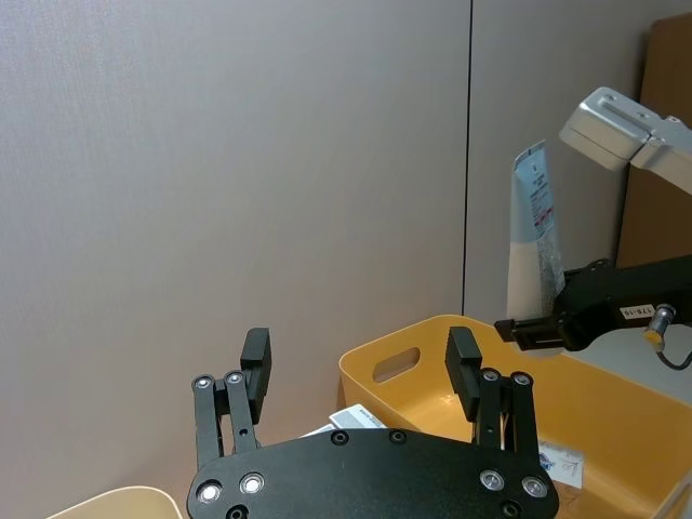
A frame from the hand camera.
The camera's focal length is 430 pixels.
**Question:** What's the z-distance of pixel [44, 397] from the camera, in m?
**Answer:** 0.317

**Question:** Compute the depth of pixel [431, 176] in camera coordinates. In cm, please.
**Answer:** 50.9

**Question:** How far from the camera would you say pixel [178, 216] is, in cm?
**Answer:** 34.7

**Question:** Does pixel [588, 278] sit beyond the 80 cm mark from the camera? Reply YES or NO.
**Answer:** NO.

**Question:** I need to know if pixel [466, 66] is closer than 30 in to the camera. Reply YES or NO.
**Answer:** YES.

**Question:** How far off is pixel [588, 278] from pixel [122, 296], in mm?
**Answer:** 367

